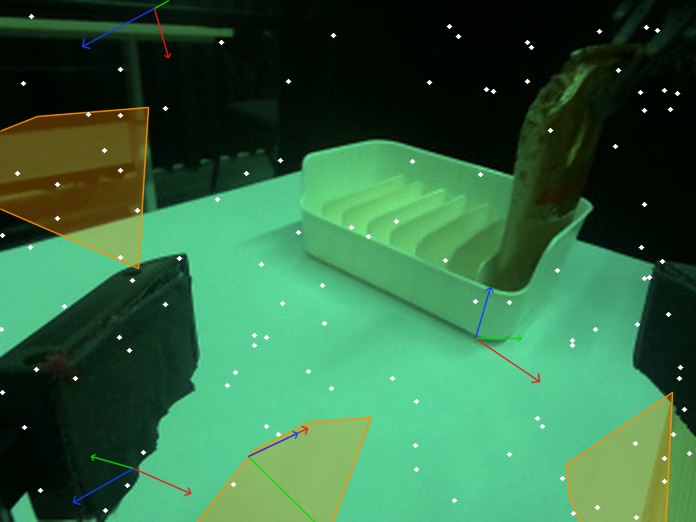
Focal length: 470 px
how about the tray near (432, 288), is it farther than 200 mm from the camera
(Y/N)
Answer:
Y
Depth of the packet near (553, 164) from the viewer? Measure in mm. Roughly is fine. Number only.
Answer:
307
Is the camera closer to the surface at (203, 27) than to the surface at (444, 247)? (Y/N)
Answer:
N
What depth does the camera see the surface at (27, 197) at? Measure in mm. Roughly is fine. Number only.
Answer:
1973
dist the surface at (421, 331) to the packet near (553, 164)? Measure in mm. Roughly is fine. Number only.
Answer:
156
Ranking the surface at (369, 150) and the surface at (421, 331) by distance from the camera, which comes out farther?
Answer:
surface at (369, 150)
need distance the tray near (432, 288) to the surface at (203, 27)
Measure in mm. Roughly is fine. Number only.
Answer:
1165
